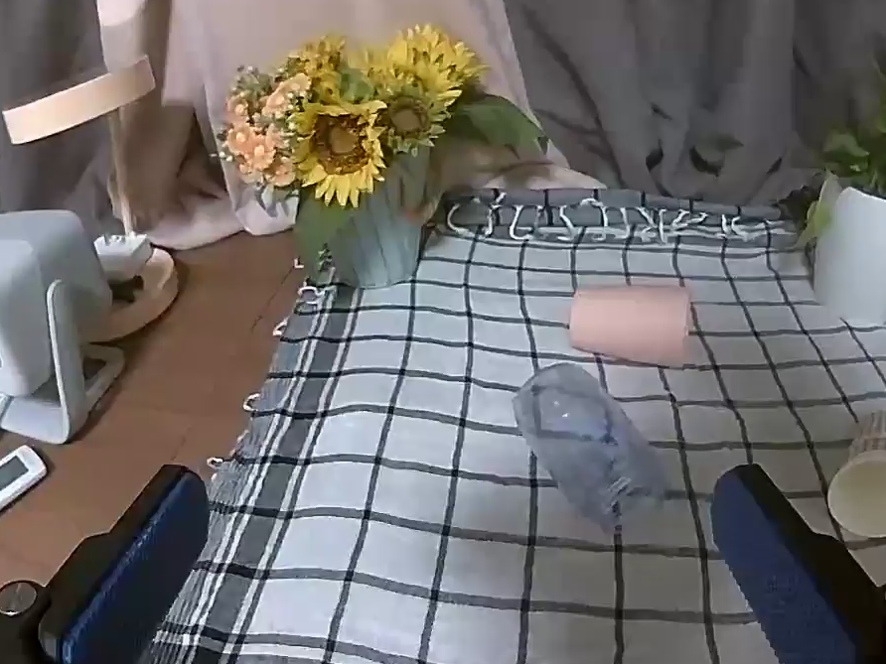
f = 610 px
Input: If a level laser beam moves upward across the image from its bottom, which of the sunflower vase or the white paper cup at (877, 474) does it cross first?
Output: the white paper cup
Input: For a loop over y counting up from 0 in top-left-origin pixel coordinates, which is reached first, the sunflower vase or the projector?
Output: the sunflower vase
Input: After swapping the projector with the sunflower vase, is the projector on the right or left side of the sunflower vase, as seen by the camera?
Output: right
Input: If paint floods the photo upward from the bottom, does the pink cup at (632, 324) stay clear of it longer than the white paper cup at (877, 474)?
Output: yes
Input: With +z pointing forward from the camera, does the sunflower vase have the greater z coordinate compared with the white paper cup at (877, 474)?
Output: yes
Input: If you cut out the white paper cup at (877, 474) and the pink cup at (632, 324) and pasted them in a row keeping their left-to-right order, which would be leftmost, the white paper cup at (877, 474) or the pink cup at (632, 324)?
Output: the pink cup
